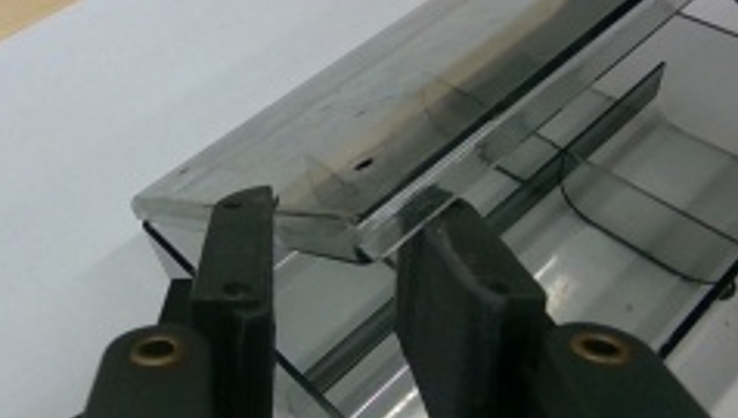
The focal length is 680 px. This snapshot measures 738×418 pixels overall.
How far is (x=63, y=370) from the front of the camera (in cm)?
20.8

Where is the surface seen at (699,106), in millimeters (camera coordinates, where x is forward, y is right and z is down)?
(256, 117, -37)

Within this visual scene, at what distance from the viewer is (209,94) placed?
0.294 metres

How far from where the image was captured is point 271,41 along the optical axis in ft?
1.042

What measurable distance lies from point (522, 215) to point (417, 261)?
0.483 ft

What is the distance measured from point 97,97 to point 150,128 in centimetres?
3.8

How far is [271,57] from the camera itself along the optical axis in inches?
12.17

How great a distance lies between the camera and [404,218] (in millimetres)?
104

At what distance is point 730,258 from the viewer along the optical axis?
228 mm

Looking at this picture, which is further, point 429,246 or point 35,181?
point 35,181

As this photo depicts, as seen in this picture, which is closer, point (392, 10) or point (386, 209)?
point (386, 209)

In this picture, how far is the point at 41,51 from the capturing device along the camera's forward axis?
0.323 meters

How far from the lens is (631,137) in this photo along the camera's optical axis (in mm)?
264

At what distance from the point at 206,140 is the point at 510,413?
0.217 meters

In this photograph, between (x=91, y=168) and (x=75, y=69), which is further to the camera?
(x=75, y=69)

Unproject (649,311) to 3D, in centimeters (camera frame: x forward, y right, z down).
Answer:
(21.7, 8.4, 3.1)

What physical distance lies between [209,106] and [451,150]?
0.200 m
